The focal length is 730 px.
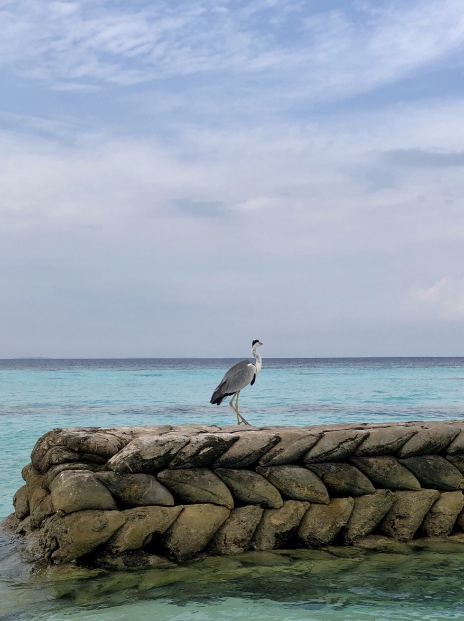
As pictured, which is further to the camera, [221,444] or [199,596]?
[221,444]

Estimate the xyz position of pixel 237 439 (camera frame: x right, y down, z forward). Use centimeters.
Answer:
(5, 108, 602)

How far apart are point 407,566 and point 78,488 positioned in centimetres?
259

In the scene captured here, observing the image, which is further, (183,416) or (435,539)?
(183,416)

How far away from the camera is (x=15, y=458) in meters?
13.4

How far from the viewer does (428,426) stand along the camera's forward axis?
20.8 ft

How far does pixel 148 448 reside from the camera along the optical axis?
5730 millimetres

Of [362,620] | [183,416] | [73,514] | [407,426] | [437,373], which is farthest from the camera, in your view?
[437,373]

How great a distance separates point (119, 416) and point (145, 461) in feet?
61.9

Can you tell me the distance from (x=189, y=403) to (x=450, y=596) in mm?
24571

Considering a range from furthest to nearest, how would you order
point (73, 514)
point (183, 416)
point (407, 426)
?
point (183, 416)
point (407, 426)
point (73, 514)

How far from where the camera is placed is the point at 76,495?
542 cm

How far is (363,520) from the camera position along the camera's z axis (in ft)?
19.6

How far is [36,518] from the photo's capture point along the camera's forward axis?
21.0 ft

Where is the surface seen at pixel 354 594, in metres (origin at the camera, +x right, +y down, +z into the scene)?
(0.83, 1.92, 4.79)

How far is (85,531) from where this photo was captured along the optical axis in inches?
212

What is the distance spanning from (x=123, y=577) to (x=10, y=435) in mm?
13187

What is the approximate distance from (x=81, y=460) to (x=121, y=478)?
0.58 m

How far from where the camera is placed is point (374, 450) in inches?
242

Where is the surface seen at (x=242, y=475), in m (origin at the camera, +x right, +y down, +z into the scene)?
(0.09, 1.36, 5.91)

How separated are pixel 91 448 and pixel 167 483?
2.39 ft

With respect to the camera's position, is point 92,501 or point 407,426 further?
point 407,426

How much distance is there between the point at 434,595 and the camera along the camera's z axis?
478cm
